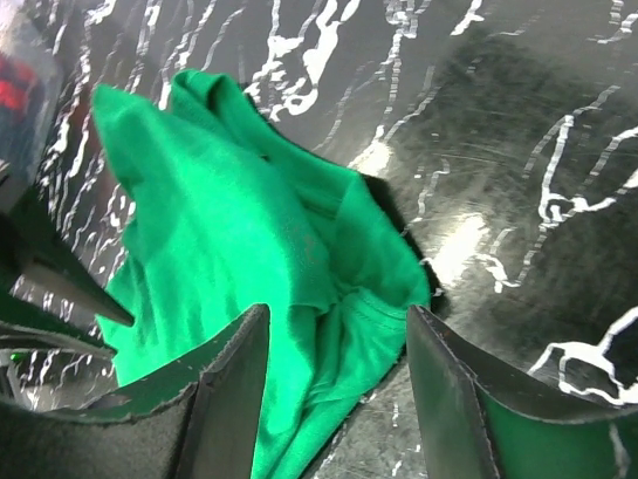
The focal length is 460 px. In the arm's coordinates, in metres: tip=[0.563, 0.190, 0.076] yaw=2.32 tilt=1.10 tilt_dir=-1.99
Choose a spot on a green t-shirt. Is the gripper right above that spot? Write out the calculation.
Green t-shirt: pixel (245, 221)
Going straight down, the gripper lands at: (428, 310)
Gap right in the picture ≈ -0.079 m
Gap up in the picture ≈ 0.043 m
Picture right, in the arm's axes = (cos(yaw), sin(yaw)) = (cos(2.32), sin(2.32)) = (-0.681, 0.732)
Picture up, in the arm's axes = (-sin(yaw), cos(yaw)) = (-0.732, -0.681)
Move = gap right · picture right + gap up · picture up = -0.079 · (-0.681, 0.732) + 0.043 · (-0.732, -0.681) = (0.022, -0.087) m
Target = tip + move = (0.563, 0.190) + (0.022, -0.087) = (0.585, 0.103) m
Distance to move = √(0.022² + (-0.087)²) = 0.090 m
Lined up (within 0.02 m)? 0.090 ≥ 0.02, so no
